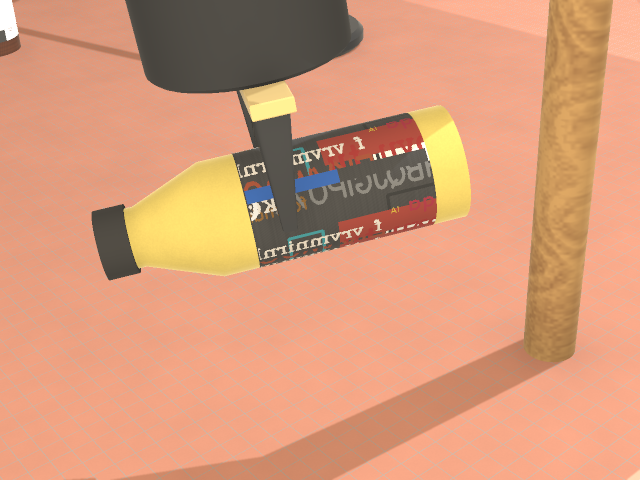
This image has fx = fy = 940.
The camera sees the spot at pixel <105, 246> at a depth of 38.0 centimeters.
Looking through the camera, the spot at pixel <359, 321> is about 55.1 centimeters away.
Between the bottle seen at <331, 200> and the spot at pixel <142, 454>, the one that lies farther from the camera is the spot at pixel <142, 454>.
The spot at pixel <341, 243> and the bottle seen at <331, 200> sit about 2.4 centimeters from each other.
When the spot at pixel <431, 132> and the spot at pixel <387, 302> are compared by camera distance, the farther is the spot at pixel <387, 302>.
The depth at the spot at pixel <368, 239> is 40.1 centimeters.
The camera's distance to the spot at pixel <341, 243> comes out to 39.6 centimeters.
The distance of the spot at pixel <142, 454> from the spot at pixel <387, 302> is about 18.0 centimeters.
